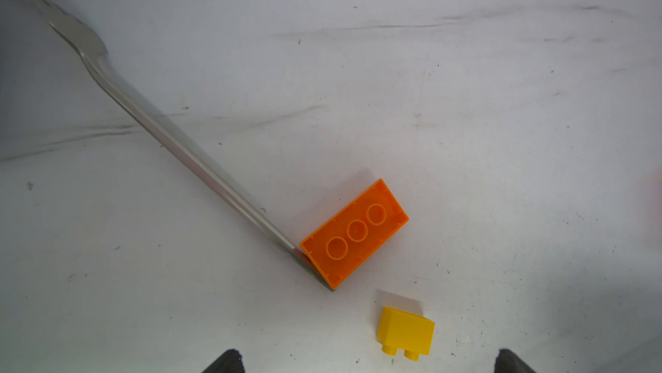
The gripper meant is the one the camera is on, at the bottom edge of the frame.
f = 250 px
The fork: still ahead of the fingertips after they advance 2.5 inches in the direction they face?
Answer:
Yep.
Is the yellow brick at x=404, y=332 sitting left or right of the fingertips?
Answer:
right
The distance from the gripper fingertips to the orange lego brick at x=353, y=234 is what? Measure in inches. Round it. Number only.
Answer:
3
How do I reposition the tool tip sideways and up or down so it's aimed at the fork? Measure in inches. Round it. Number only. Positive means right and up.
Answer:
[-6, +4]
